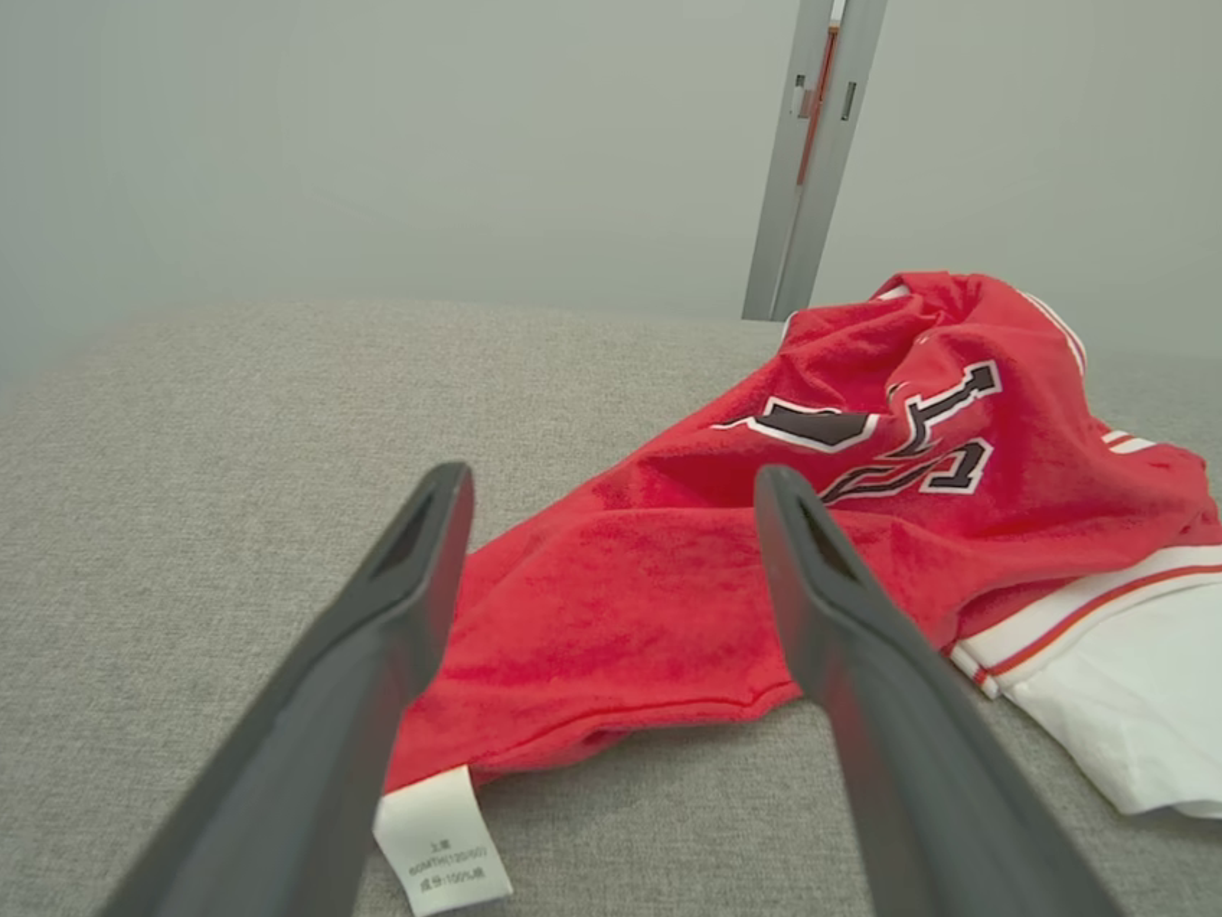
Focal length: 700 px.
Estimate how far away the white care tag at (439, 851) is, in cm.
17.6
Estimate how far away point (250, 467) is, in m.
0.308
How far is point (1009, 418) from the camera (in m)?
0.250
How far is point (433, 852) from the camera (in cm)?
16.9
